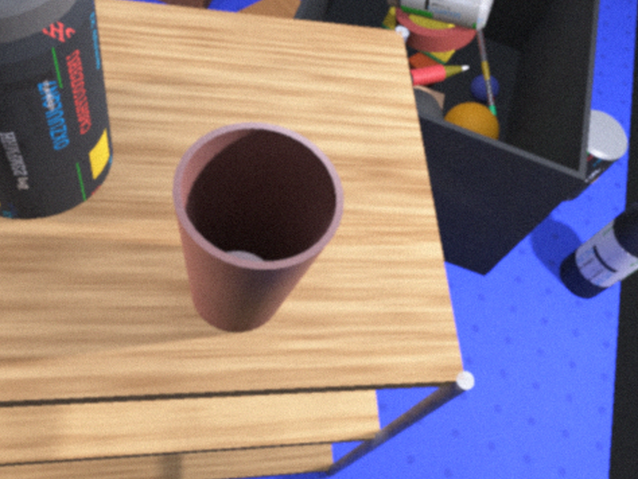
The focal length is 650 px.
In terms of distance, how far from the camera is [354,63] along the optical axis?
1.405 feet

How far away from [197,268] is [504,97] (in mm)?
744

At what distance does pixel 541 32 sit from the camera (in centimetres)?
87.1

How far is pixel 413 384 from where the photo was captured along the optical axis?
0.339 metres

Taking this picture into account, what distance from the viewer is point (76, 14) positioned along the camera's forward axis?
0.247 meters

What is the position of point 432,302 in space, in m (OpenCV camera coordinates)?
(0.064, 0.035, 0.359)

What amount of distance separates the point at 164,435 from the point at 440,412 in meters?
0.329

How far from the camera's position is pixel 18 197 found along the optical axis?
0.309 m

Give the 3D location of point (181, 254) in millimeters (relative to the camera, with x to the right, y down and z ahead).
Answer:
(-71, 8, 343)

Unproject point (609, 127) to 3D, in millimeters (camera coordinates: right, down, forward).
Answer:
(355, -138, 770)

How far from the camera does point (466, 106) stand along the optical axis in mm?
785

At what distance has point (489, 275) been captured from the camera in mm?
769

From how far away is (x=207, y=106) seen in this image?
0.388 meters

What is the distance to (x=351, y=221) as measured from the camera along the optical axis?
37.3 centimetres
